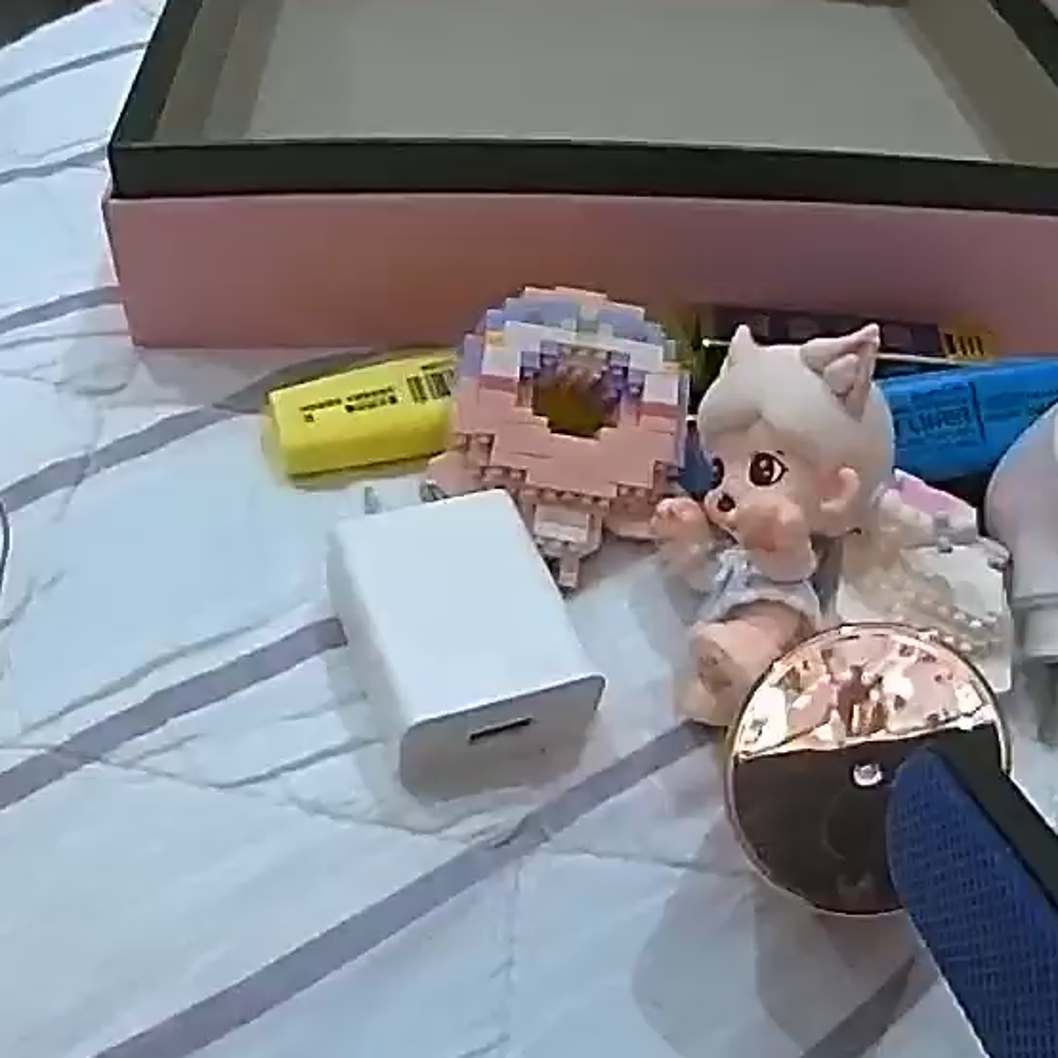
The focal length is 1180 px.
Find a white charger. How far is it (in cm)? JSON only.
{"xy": [444, 596], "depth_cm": 22.3}
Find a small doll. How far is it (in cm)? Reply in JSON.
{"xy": [795, 432], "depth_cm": 21.4}
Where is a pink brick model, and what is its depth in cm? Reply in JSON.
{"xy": [571, 380], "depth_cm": 25.8}
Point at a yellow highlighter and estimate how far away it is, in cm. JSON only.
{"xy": [380, 415], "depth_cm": 27.0}
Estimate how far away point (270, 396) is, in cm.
27.6
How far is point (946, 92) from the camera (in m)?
0.397
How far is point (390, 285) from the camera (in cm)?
29.0
